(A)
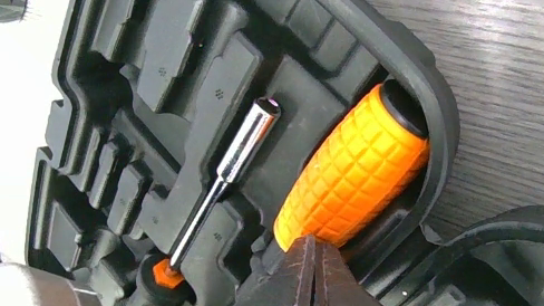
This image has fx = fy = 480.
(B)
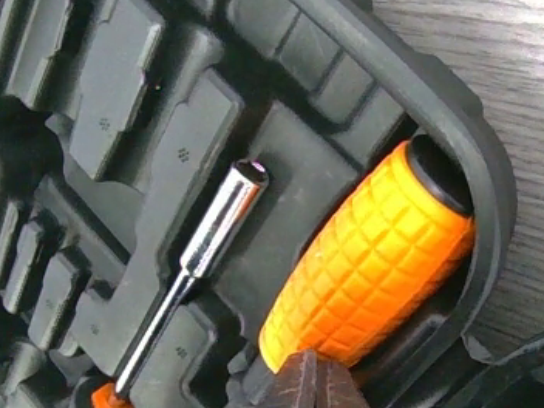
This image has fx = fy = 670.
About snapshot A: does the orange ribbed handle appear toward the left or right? Right
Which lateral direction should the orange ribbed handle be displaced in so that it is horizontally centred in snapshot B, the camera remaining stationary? Left
